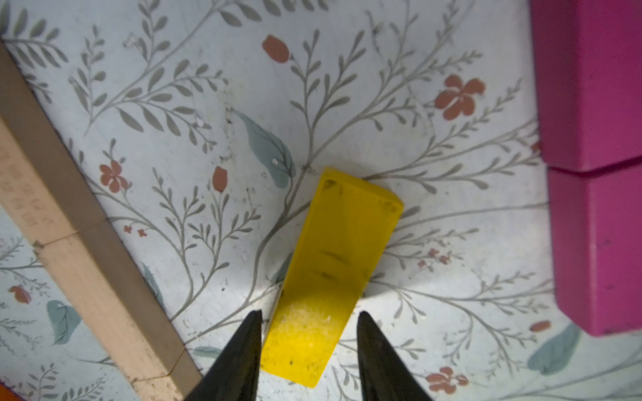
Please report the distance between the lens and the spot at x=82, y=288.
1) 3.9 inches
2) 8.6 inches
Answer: 1)
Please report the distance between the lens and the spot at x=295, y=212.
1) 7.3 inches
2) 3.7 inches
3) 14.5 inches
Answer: 2)
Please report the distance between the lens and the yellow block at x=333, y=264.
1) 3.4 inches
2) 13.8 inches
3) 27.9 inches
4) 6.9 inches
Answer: 1)
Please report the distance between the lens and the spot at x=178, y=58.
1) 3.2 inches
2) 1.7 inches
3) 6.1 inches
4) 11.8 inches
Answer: 1)
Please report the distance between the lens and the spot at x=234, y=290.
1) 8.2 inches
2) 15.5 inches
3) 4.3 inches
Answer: 3)
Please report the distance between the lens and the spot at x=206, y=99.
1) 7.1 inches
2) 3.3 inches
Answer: 2)
